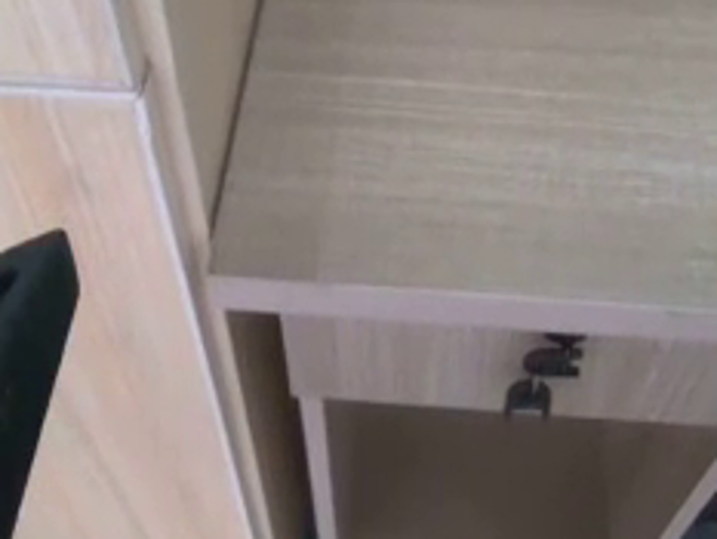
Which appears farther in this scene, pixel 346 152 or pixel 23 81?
pixel 346 152

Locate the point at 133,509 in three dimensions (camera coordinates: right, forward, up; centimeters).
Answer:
(-15.5, 69.2, -16.3)

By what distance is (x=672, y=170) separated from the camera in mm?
482

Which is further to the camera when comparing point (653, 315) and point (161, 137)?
point (653, 315)

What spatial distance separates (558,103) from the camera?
1.658 feet

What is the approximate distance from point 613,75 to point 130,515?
432mm

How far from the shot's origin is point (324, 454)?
2.178 feet

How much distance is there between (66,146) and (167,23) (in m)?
0.064

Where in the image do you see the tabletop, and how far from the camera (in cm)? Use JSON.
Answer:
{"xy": [620, 69], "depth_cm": 51.9}

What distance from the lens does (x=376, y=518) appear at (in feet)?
3.140

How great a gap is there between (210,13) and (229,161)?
7.5 cm

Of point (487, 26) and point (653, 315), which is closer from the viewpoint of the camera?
point (653, 315)

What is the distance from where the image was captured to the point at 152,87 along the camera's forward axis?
37.8 cm

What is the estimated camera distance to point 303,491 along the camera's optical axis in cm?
85.6

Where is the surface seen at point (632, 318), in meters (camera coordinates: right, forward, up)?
(0.117, 0.445, -0.022)

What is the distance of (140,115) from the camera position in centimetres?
37.1

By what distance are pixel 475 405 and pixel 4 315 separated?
17.87 inches

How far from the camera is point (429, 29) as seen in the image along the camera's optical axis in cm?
53.3
